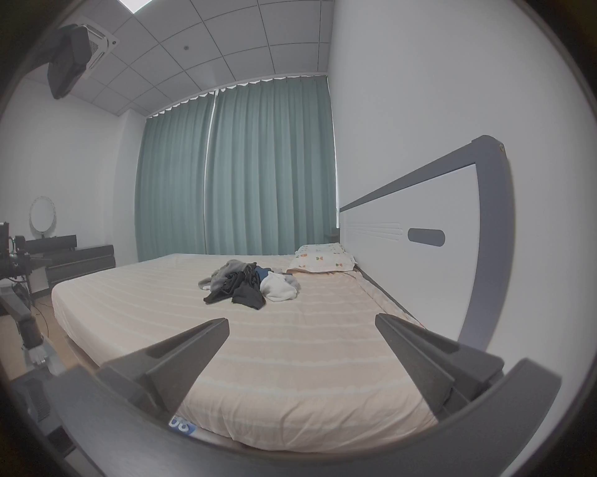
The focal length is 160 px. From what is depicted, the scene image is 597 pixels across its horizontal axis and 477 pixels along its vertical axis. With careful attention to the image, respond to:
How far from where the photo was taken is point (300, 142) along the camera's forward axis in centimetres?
181.8

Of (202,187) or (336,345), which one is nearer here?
(336,345)

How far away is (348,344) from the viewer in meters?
0.352

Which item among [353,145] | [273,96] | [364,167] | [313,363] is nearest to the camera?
[313,363]

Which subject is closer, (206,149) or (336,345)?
(336,345)

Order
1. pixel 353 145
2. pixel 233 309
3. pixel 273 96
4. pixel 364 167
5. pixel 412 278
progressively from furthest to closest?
pixel 273 96 > pixel 353 145 > pixel 364 167 > pixel 233 309 > pixel 412 278

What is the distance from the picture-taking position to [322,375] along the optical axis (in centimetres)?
26.3

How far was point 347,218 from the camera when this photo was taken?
124.1 centimetres

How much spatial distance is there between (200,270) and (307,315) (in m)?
0.910

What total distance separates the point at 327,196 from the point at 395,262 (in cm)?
149.0

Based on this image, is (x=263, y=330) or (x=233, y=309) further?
(x=233, y=309)

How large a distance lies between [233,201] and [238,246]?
1.882ft

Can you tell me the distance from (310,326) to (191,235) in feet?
7.178

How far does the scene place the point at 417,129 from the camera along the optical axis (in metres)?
0.331

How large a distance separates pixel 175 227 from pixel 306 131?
224.6cm

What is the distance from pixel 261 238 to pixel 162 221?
1665 mm

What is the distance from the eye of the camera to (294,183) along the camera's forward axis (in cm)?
187.6

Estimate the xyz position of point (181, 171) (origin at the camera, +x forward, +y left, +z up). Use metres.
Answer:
(1.919, 1.703, 0.982)

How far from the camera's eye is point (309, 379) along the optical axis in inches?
10.04

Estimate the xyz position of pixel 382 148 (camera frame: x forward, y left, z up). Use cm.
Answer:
(58.1, -35.9, 38.5)

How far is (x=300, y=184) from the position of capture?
73.91 inches

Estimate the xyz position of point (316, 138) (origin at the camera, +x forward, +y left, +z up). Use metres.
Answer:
(1.804, -0.226, 1.247)

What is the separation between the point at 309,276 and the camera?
3.015ft
